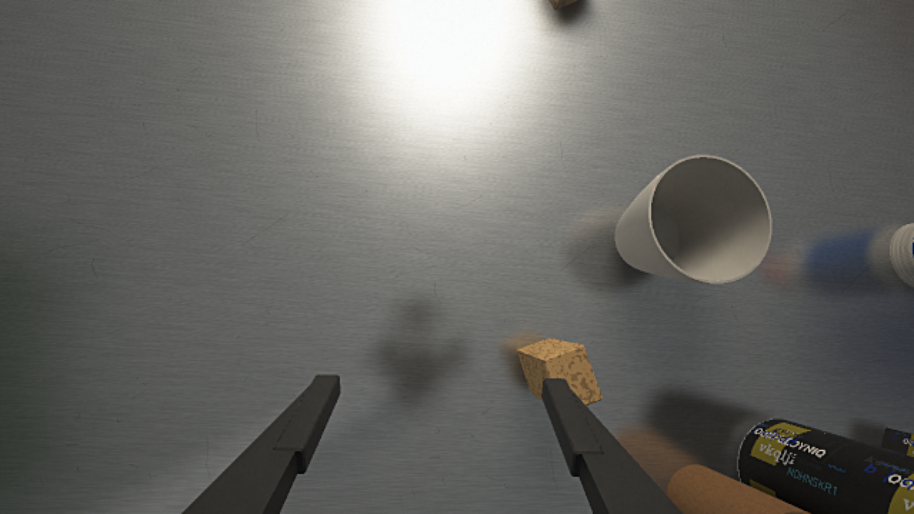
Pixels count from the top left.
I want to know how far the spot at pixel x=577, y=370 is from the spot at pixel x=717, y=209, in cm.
15.3
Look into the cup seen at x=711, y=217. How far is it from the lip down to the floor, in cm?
6.4
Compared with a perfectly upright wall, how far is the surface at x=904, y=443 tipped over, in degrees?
0
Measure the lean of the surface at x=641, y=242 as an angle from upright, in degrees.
9
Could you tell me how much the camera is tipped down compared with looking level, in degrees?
80
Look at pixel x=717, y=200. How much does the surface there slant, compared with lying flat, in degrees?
79
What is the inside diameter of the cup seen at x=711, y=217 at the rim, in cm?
7.5
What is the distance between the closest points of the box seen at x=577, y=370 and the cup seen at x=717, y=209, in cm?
6.9
